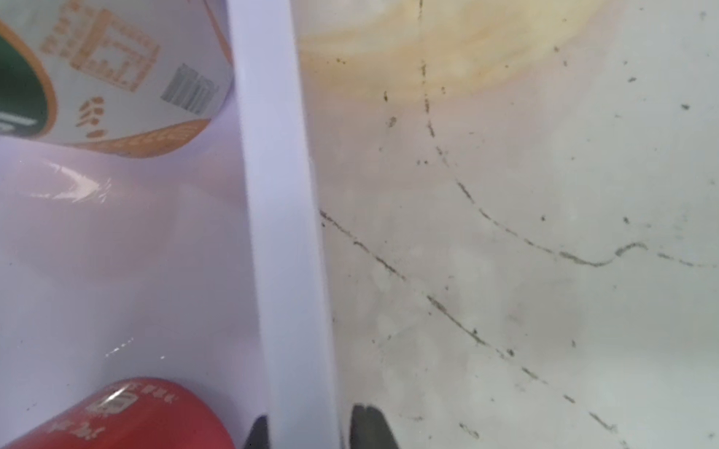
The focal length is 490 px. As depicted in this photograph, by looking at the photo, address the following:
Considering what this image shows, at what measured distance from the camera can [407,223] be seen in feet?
0.523

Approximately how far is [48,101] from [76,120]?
0.041 feet

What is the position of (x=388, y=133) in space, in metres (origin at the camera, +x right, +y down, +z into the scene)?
(0.009, -0.028, 0.159)

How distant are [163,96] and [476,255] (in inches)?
4.01

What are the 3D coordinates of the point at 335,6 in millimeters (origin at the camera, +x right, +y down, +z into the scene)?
(-9, -70, 160)

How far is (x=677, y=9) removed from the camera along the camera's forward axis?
149 mm

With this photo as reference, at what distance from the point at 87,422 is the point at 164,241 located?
0.055 meters

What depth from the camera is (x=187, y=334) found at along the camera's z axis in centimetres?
16.6

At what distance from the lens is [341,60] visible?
160 millimetres

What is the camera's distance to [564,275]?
0.155 m

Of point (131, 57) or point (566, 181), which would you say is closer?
point (131, 57)

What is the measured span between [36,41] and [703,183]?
0.562 feet

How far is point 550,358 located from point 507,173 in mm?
52

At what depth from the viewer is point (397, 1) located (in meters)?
0.158

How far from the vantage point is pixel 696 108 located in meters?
0.150

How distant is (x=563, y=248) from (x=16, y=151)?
0.193m

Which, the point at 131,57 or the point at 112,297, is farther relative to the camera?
the point at 112,297

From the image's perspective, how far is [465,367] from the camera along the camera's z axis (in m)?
0.159

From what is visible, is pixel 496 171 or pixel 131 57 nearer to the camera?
pixel 131 57

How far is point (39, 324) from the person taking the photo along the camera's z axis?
0.172 meters

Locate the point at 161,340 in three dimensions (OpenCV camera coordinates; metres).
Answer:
(-0.068, 0.036, 0.167)
